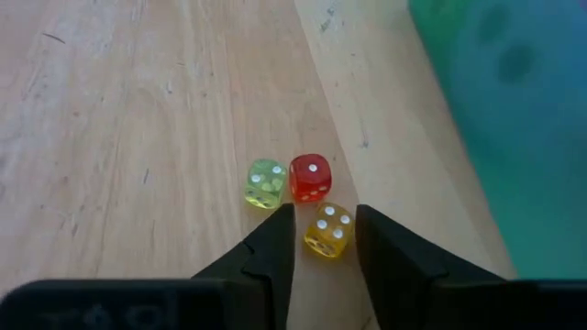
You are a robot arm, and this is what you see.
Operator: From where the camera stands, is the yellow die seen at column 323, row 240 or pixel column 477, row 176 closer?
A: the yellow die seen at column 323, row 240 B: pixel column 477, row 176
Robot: A
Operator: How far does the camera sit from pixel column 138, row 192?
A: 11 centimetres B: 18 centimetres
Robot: A
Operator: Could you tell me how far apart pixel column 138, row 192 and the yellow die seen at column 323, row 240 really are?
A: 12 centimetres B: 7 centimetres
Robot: B
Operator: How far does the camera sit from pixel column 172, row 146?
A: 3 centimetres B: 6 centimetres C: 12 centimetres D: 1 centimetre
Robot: C
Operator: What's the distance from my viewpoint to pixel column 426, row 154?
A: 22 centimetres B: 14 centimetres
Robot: B
